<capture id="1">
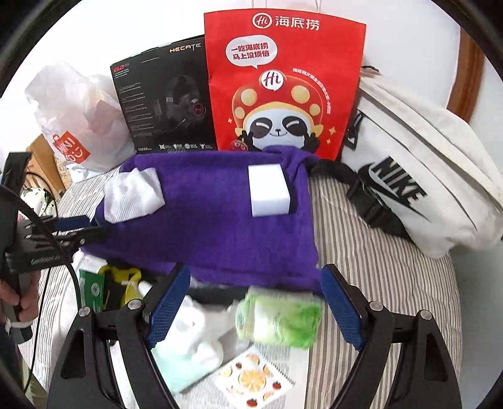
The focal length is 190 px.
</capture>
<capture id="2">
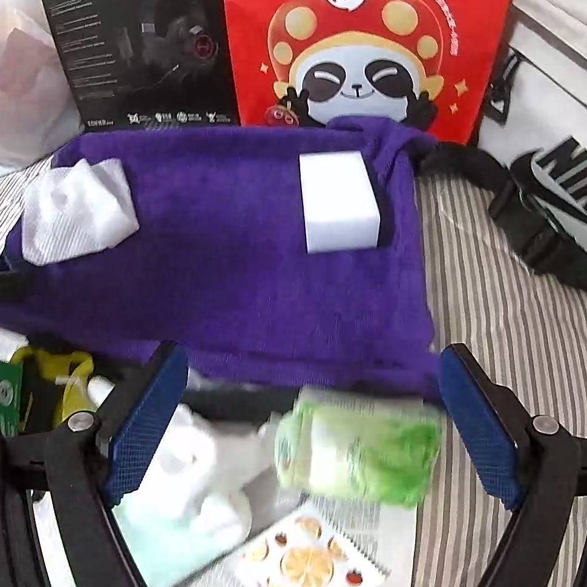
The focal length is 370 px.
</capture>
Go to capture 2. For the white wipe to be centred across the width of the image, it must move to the right.
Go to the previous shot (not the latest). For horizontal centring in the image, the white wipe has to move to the right.
